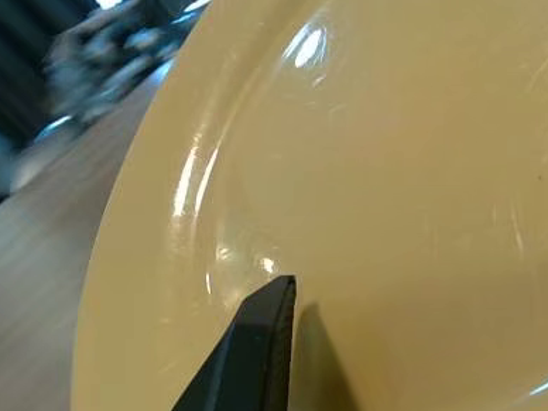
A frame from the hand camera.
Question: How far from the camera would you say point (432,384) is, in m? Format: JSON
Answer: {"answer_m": 0.090}

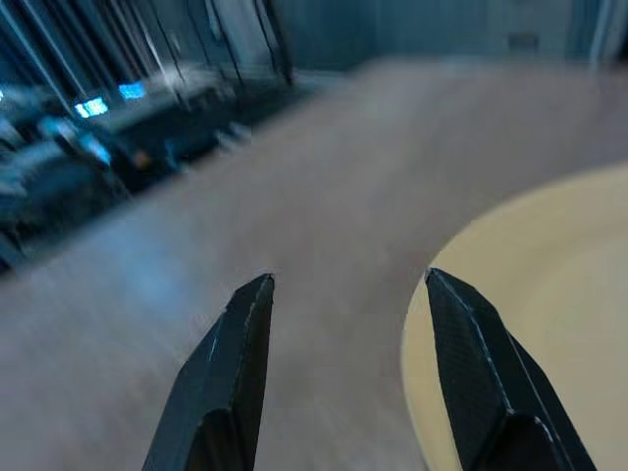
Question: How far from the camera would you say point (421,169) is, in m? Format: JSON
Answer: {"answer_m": 0.318}

